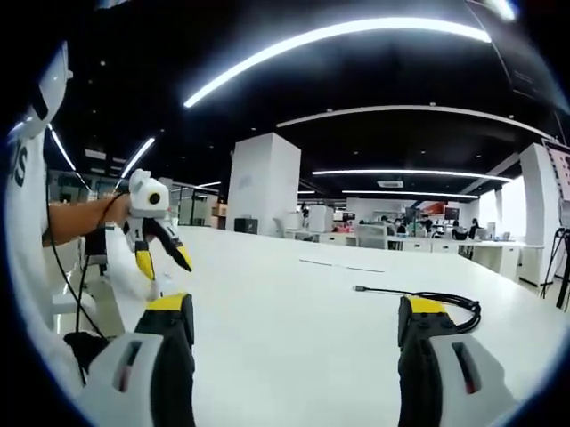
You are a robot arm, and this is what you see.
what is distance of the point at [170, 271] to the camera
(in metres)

0.349 m

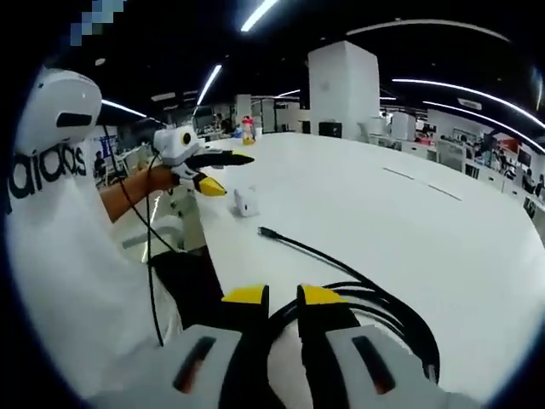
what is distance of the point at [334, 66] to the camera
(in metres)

2.492 m

